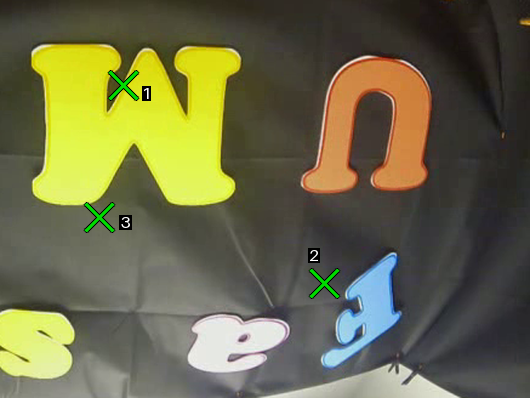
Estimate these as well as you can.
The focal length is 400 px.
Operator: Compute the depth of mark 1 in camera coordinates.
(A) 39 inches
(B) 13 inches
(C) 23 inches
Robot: C
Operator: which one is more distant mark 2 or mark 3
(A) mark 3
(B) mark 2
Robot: B
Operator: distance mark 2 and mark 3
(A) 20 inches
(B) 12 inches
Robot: A
